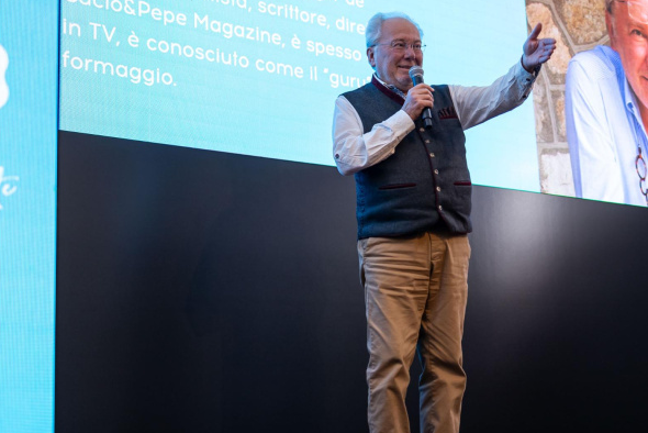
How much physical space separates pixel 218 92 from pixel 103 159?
18.2 inches

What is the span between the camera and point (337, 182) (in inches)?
125

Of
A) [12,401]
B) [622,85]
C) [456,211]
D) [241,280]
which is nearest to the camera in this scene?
[12,401]

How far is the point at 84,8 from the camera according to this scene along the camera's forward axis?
9.00 ft

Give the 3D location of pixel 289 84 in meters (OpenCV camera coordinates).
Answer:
(-0.12, -0.45, 3.14)

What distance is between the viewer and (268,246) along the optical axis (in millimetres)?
3000

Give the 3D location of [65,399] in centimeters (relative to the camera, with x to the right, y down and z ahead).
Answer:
(-71, 50, 255)

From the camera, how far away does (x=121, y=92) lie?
2.79 m

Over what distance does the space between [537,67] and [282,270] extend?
3.56 ft

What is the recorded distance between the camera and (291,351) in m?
2.97

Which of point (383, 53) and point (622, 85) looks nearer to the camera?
point (383, 53)

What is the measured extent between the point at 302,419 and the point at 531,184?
1.44 m

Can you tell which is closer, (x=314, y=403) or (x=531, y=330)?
(x=314, y=403)

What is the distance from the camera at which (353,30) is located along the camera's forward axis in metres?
3.33

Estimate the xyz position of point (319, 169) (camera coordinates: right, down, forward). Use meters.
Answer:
(-0.02, -0.16, 3.15)

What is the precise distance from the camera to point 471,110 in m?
2.61

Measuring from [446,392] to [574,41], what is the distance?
2383 mm

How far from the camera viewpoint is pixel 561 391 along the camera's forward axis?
3.65 metres

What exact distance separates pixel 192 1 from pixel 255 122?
0.44 metres

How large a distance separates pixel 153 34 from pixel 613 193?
87.3 inches

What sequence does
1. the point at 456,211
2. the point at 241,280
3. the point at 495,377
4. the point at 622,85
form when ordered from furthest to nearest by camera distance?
the point at 622,85, the point at 495,377, the point at 241,280, the point at 456,211

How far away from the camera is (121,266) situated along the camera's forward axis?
2717 mm
